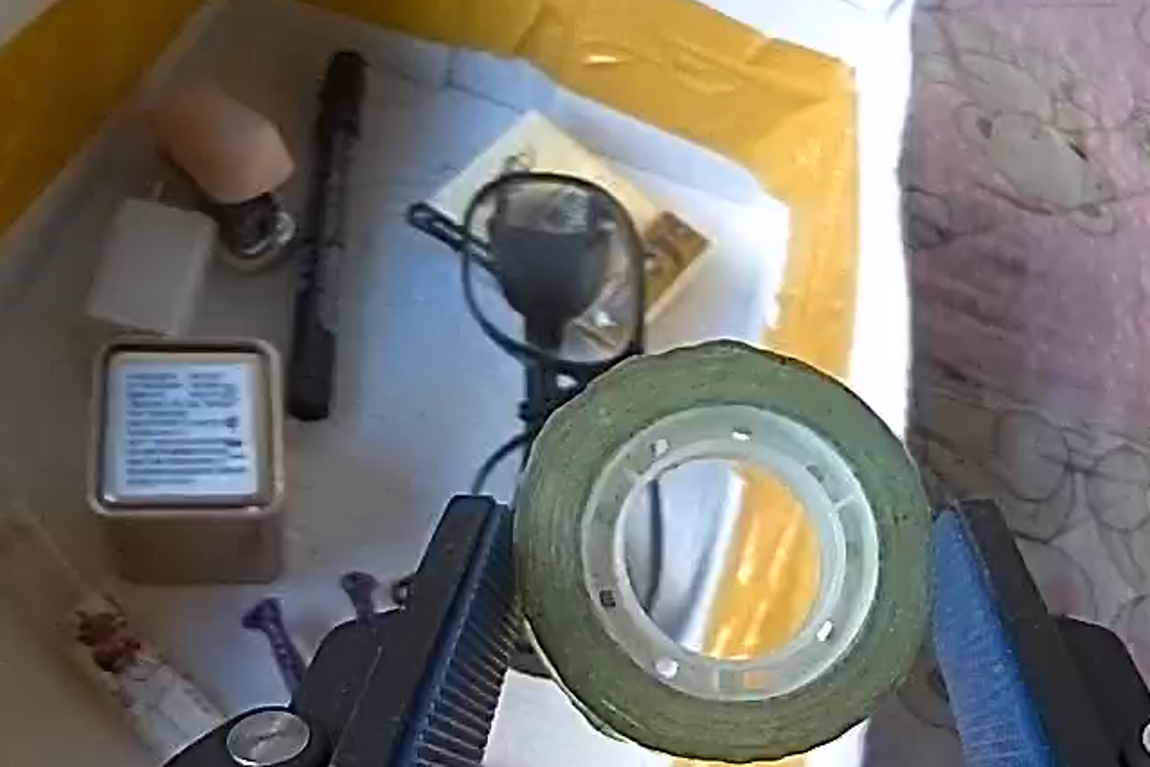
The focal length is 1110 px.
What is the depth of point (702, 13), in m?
0.341
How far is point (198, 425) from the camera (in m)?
0.235
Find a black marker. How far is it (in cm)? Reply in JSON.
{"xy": [315, 306], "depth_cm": 30.6}
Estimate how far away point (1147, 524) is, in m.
0.379
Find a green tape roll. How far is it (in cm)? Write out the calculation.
Position in the image: (706, 406)
Opposite edges: (722, 342), (722, 760)
Size in the image = 760 − 342 = 418 px
Physical size ≈ 4.7 cm
Depth = focal length × physical size ÷ size in the image = 1110 × 4.7 ÷ 418 = 12.5 cm
